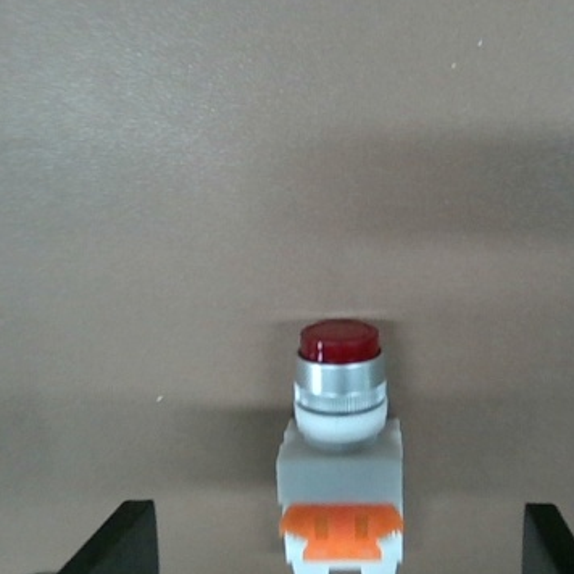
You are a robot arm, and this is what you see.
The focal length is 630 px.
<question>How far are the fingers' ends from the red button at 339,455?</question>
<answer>approximately 1.0 inches</answer>
